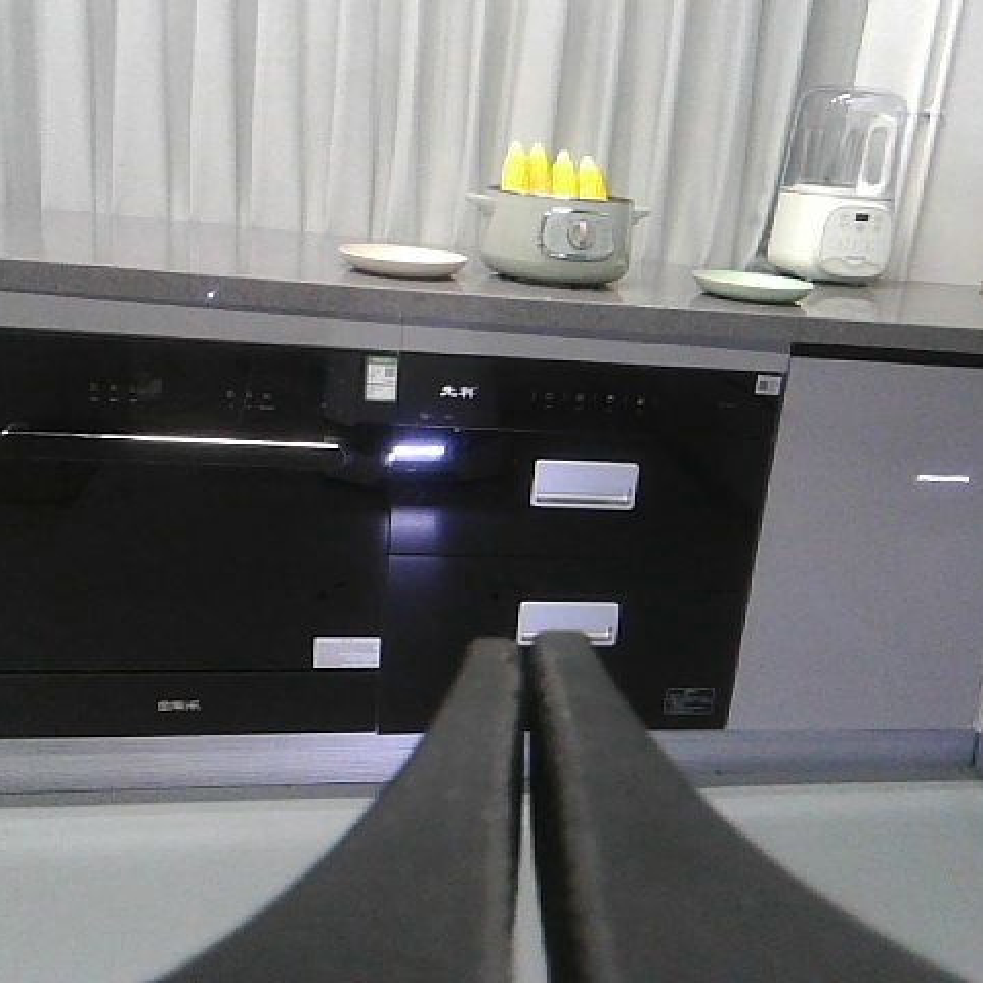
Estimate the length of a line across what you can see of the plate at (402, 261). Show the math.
Actual size: about 18.3 cm
Endpoints: (340, 255), (464, 268)
Apparent size = sqrt((464 - 340)^2 + (268 - 255)^2) = 125 px
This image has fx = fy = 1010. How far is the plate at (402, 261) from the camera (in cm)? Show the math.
Depth = focal length * actual size / apparent size = 1010 * 18.3 / 125 = 147.9 cm
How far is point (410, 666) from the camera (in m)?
1.571
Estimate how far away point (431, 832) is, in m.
0.077
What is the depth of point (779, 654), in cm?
169.5
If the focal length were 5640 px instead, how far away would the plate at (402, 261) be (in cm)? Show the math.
Depth = focal length * actual size / apparent size = 5640 * 18.3 / 125 = 825.7 cm
